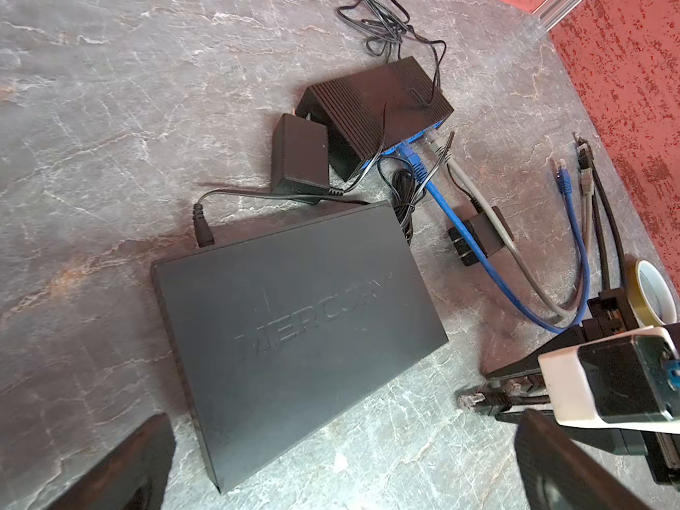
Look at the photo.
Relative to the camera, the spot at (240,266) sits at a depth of 7.4 inches.
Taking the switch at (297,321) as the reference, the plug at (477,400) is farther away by 3.0 inches.
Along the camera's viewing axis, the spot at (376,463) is 8.7 inches out.
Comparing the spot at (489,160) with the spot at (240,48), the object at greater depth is the spot at (489,160).
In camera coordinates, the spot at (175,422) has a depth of 6.9 inches.
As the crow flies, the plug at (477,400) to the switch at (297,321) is 6.5 inches.
